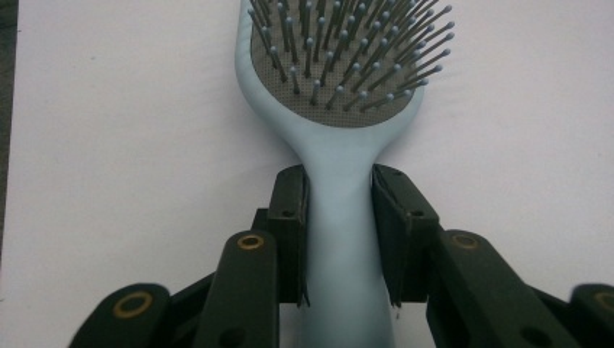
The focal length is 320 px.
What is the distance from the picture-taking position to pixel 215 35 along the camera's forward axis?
14.8 centimetres

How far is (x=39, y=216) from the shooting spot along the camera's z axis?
120 mm

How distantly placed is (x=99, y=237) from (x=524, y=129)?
169 mm

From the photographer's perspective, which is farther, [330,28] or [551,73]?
[551,73]

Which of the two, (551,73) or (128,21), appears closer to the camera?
(551,73)

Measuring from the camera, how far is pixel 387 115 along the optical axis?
0.315ft

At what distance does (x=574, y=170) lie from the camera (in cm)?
11.7

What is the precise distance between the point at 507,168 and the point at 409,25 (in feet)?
0.22

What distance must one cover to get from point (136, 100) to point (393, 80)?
0.11 meters

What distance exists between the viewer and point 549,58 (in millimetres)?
135

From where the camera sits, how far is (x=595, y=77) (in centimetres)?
13.1

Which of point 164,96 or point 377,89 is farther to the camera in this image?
point 164,96

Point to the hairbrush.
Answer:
(341, 218)

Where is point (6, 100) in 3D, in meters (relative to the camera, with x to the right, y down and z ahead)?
(-0.134, -0.032, 0.139)

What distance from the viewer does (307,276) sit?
8.3 centimetres

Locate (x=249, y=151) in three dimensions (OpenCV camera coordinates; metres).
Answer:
(-0.023, -0.009, 0.126)

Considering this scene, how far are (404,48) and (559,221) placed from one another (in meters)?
0.08

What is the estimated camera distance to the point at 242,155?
0.13 meters
